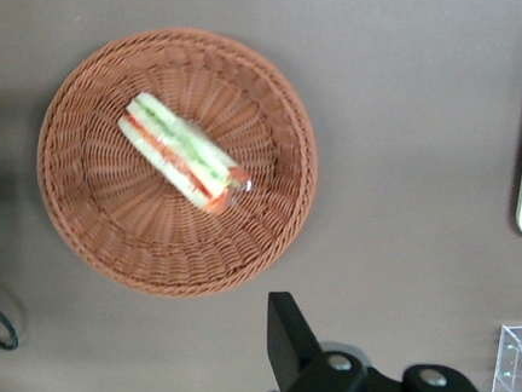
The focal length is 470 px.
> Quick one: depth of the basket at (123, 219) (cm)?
54.6 cm
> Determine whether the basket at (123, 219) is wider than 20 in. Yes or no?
no
